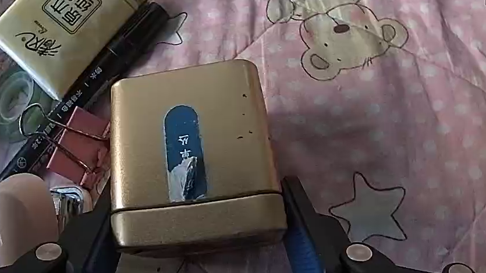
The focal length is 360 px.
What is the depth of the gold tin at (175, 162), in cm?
9.6
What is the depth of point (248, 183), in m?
0.087
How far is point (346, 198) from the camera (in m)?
0.116
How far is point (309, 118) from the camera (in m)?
0.135
